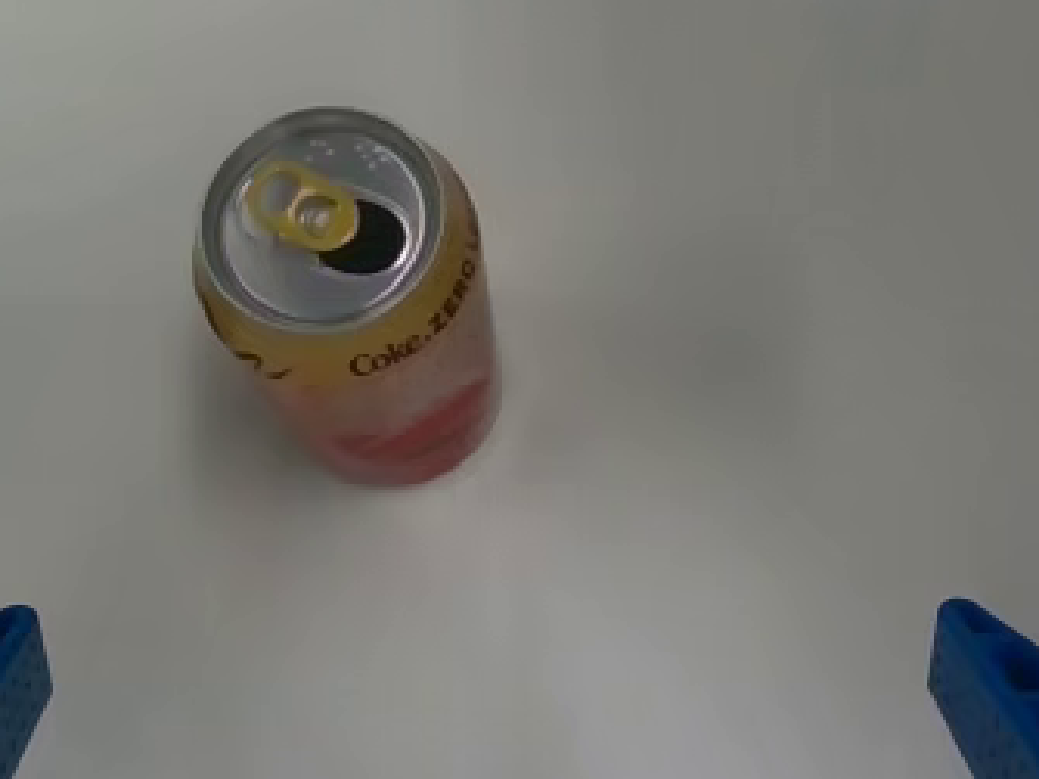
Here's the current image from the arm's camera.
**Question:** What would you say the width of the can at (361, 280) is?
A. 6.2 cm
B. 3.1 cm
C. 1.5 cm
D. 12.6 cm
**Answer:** A.

